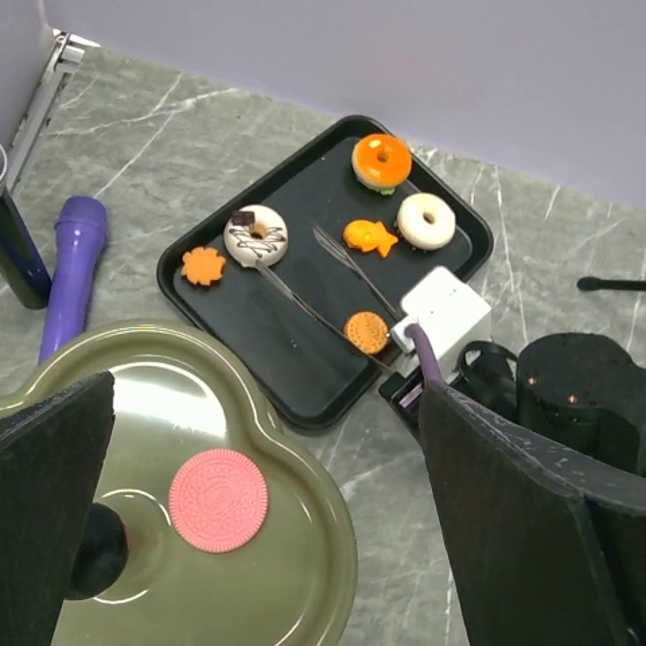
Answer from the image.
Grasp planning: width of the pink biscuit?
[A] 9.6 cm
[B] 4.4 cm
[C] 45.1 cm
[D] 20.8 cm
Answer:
B
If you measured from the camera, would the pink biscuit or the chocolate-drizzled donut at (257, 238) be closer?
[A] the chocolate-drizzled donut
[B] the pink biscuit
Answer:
B
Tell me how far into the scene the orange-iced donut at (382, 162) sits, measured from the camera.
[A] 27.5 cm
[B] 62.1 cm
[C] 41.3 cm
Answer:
B
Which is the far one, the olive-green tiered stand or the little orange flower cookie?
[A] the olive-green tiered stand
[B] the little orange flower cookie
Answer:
B
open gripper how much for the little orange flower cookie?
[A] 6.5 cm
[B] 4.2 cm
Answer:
B
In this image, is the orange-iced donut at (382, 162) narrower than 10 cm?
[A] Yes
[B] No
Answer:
A
